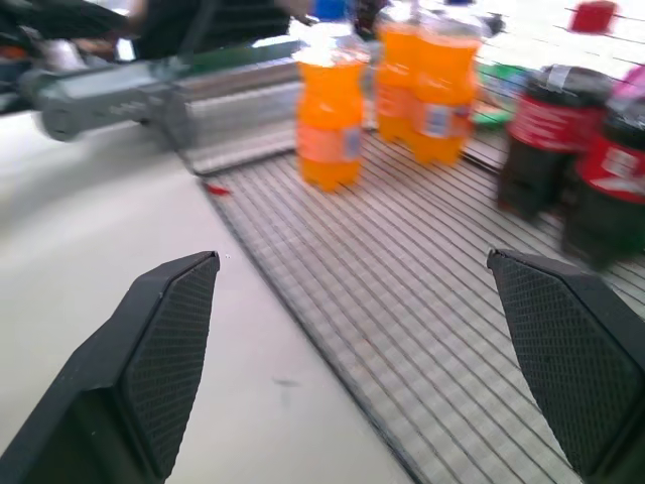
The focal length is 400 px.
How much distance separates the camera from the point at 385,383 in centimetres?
23.4

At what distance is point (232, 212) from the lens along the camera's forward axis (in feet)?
1.235

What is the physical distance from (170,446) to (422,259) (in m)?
0.270

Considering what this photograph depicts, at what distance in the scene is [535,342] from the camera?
0.081 m

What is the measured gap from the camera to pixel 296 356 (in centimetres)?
25.0

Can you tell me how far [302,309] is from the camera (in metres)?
0.280

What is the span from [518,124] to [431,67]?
0.355ft

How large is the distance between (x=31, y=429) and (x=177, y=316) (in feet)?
0.092

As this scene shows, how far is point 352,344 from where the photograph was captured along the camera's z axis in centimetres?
25.6

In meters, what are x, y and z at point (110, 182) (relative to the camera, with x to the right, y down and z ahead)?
(-0.223, -0.064, 0.424)

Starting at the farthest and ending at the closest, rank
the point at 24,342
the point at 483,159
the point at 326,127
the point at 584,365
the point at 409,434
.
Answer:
the point at 483,159, the point at 326,127, the point at 24,342, the point at 409,434, the point at 584,365

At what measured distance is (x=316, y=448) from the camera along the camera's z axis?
20.6 centimetres

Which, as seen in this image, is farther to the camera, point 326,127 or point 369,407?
point 326,127

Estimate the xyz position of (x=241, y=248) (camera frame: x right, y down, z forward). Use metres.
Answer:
(-0.064, 0.006, 0.334)

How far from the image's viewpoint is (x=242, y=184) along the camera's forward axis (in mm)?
416

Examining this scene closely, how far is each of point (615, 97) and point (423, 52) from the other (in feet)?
0.550

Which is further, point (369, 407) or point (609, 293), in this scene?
point (369, 407)

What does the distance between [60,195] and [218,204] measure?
0.558 ft

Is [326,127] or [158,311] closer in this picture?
[158,311]

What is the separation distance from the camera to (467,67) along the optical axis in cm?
35.5

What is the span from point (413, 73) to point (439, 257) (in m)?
0.186

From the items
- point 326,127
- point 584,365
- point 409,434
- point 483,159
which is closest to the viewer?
point 584,365

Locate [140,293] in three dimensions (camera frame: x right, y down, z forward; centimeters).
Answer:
(-3.3, 1.0, 7.3)
